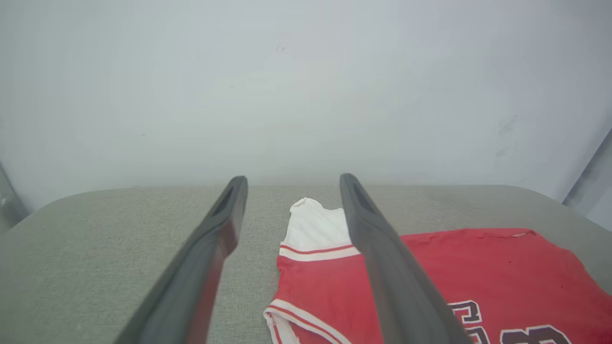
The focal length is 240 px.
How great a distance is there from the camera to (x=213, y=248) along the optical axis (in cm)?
7.3

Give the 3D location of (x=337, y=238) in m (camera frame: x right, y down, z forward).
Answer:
(0.045, 0.107, 0.330)

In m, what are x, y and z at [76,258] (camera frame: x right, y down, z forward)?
(-0.282, 0.119, 0.273)

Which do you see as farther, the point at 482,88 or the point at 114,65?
the point at 482,88

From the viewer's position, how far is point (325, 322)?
0.743ft

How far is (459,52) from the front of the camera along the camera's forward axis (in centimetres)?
59.0

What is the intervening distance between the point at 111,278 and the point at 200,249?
0.926 feet

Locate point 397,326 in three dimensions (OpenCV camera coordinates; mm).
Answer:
(22, 40, 56)

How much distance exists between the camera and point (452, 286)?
0.278 m

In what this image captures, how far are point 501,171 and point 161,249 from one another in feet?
3.336

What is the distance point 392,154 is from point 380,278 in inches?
26.31

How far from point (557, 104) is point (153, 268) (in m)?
1.147

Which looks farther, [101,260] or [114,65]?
[114,65]

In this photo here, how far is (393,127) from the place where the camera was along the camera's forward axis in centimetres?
65.1

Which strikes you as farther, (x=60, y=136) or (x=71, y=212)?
(x=60, y=136)

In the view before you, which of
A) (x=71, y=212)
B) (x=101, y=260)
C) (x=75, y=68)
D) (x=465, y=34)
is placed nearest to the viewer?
(x=101, y=260)

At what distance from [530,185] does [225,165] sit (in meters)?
1.107

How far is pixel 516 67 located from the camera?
25.19 inches

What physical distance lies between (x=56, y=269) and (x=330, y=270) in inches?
12.85

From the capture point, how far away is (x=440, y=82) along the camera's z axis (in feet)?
2.024

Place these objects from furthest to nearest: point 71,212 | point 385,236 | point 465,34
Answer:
1. point 465,34
2. point 71,212
3. point 385,236

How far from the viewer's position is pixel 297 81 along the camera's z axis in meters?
0.551

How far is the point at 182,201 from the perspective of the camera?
0.402 m
